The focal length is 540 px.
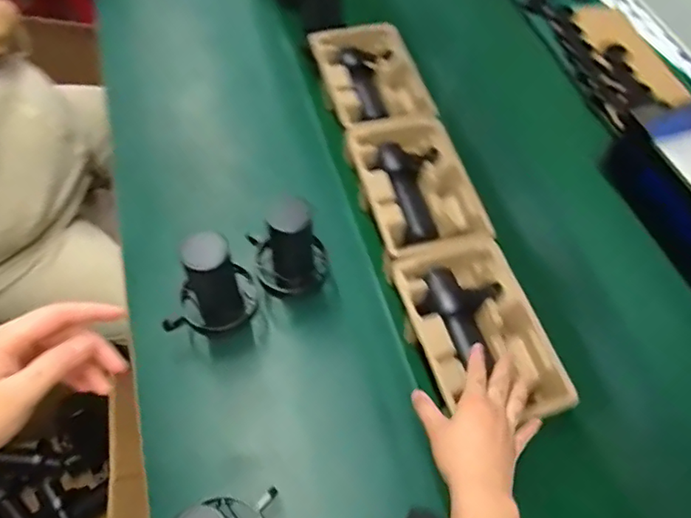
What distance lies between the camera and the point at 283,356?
721 millimetres

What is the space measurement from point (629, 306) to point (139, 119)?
882mm

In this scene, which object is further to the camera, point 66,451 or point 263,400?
point 66,451

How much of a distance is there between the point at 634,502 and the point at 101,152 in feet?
3.78

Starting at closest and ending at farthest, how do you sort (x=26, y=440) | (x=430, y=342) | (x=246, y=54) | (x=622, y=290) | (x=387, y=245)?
(x=430, y=342)
(x=387, y=245)
(x=622, y=290)
(x=246, y=54)
(x=26, y=440)

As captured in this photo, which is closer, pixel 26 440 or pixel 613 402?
pixel 613 402

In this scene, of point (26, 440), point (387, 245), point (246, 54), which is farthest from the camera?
point (26, 440)

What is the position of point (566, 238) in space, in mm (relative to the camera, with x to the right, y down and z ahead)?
(376, -34, 912)

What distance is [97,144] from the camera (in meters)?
1.13

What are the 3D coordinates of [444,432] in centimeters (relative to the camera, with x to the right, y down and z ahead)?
(9.0, 15.9, 49.2)

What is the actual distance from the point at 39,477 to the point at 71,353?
107.8 cm

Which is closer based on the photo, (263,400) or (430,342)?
(430,342)

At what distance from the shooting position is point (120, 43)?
1.00 meters

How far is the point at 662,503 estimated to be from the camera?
0.73 meters

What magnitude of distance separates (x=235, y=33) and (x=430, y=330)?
0.75 m

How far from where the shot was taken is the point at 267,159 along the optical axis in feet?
3.08

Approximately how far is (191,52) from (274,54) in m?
0.16

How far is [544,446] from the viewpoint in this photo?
2.791 ft

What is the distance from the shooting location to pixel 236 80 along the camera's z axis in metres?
1.02

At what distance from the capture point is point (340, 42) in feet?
2.98

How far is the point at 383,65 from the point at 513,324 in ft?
1.58

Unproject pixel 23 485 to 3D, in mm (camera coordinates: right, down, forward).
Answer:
(-723, 509, 1204)

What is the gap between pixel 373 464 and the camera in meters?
0.62
